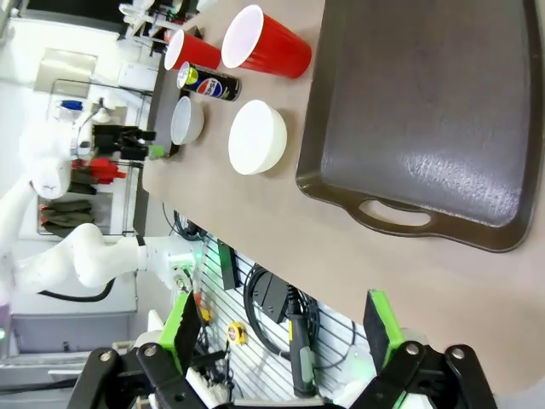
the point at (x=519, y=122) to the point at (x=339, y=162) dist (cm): 22.0
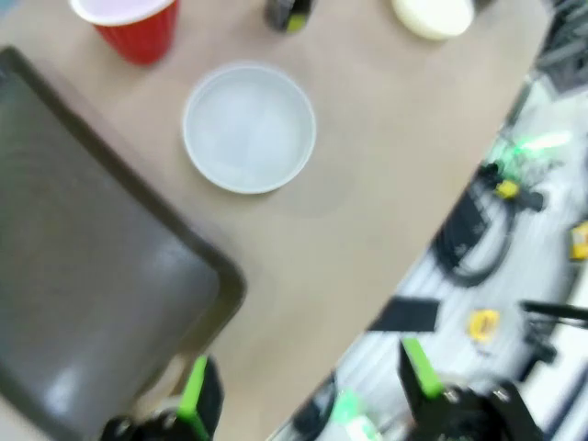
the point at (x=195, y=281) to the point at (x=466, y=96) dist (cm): 41.2
